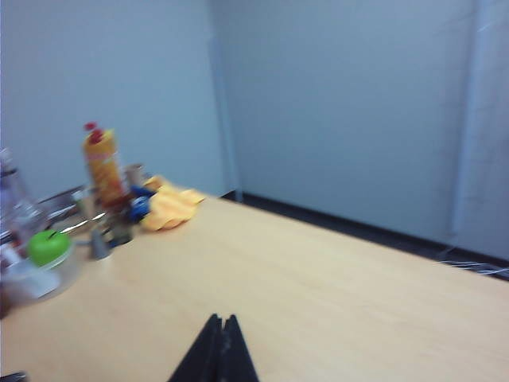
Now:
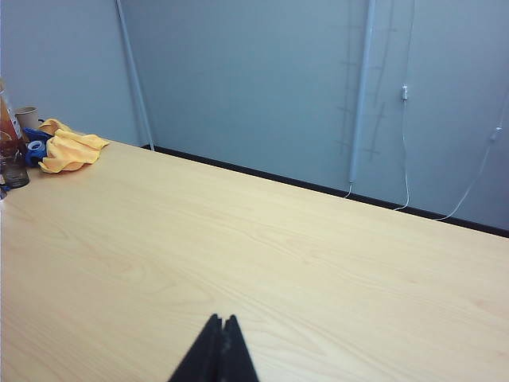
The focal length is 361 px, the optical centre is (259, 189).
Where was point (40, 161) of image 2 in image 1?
[143, 218]
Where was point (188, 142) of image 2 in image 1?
[273, 188]
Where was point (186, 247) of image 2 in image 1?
[283, 324]
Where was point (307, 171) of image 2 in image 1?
[400, 220]
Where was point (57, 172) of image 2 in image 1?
[157, 229]
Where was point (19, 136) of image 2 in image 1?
[126, 193]
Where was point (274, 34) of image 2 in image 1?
[364, 81]
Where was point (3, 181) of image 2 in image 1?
[111, 238]
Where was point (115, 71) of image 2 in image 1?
[208, 122]
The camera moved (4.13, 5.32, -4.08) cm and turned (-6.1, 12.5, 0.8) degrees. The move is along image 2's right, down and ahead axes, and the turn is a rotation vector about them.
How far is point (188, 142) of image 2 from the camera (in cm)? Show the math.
In image 1: (273, 188)
Lens distortion: small
With the camera's turn undone = (273, 188) rotated by (6.1, -12.5, -0.8) degrees = (193, 149)
Parallax in y = 149 - 142 = 7 px, too small to triangulate
Depth ≈ 281.2 cm
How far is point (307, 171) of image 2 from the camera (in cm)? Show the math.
In image 1: (400, 220)
Lens distortion: small
With the camera's turn undone = (400, 220) rotated by (6.1, -12.5, -0.8) degrees = (315, 179)
Parallax in x = 315 - 307 = 8 px, too small to triangulate
Depth ≈ 238.5 cm
